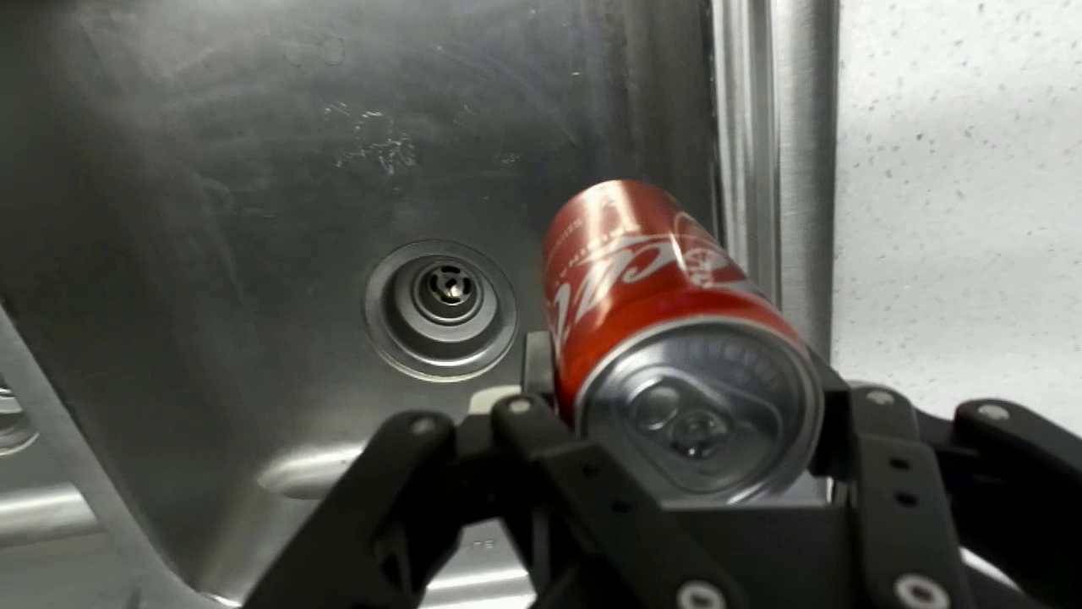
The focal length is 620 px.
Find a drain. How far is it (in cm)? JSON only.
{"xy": [441, 314], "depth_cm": 45.3}
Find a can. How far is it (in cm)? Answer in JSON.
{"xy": [689, 390], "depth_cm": 13.3}
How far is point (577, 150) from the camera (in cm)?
39.8
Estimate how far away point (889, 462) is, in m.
0.098
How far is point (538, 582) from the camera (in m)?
0.109
